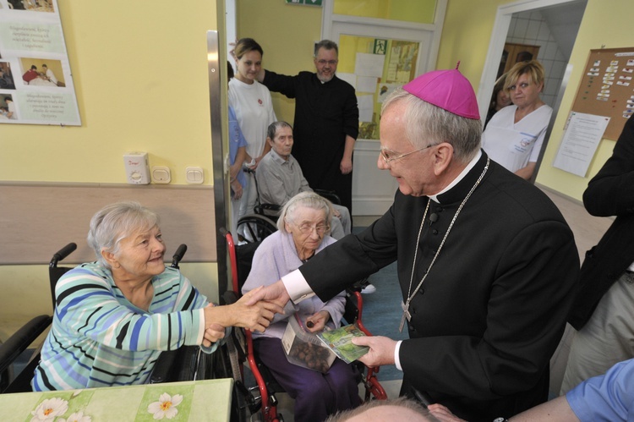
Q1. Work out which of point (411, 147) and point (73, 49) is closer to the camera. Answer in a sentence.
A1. Point (411, 147) is the nearer one.

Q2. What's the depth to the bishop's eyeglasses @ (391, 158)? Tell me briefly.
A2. 85.9 cm.

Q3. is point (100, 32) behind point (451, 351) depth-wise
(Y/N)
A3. Y.

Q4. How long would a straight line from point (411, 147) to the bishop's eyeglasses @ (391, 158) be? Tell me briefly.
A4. Best guess: 5.3 cm.

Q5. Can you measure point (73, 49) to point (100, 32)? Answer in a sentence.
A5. It comes to 9.7 cm.

